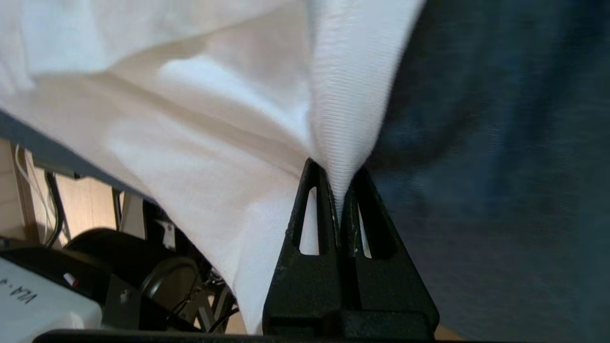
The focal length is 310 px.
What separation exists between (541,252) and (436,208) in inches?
1.62

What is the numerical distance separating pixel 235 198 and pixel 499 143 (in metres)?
0.117

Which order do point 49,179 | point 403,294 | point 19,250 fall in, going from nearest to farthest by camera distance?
point 403,294 < point 19,250 < point 49,179

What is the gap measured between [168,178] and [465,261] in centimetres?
15.1

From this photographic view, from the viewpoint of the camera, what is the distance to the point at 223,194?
0.513 feet

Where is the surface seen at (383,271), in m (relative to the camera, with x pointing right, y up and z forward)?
(0.020, -0.025, 0.079)

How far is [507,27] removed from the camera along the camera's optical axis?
0.096 meters

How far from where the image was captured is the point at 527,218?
11.6 centimetres

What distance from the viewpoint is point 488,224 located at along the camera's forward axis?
124mm

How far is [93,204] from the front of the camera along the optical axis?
114.3 centimetres

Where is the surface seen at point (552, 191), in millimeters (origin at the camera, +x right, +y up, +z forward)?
(88, -7, 109)

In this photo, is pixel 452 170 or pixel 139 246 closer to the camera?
pixel 452 170

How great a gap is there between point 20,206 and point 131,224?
3.767 ft

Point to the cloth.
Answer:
[340,157]

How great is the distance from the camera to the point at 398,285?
0.075 metres

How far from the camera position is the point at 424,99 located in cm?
11.4

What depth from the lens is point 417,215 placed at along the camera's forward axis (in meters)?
0.136
